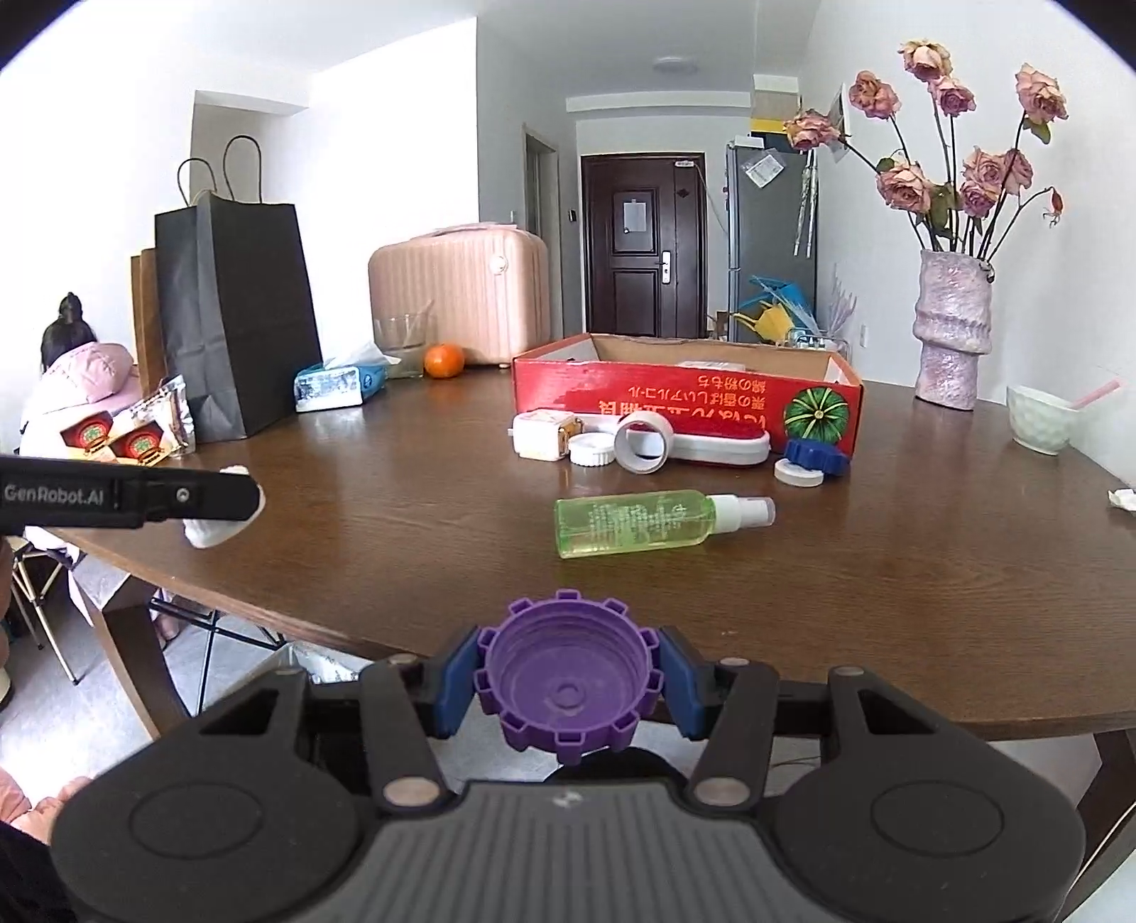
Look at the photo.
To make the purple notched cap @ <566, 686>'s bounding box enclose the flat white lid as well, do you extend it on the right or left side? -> right
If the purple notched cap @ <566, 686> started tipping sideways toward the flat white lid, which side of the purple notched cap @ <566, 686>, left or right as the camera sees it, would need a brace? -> right
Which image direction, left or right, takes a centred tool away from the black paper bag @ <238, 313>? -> right
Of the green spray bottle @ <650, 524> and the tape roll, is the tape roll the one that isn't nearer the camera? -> yes
